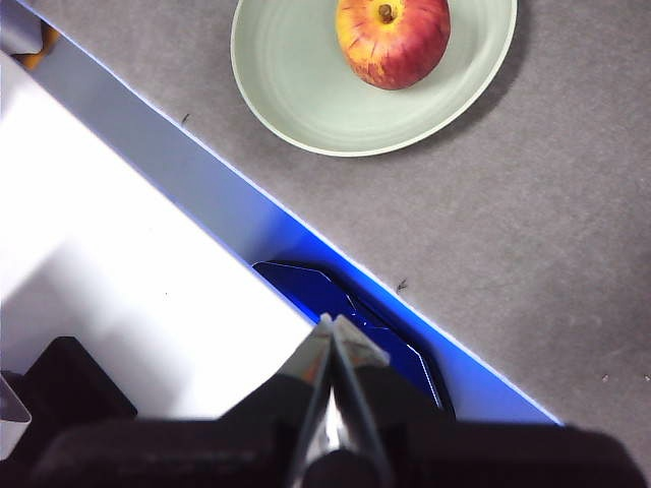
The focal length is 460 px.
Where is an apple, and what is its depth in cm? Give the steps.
Pixel: (392, 40)
Edge pixels: (340, 44), (447, 44)
Apparent size = 447 − 340 = 107 px
True size ≈ 6.5 cm
Depth = focal length × true size / apparent size = 460 × 6.5 / 107 = 27.9 cm
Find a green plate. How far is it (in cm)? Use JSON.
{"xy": [297, 83], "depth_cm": 35.6}
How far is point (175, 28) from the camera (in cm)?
39.6
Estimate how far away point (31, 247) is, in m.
0.395
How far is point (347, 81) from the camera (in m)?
0.345
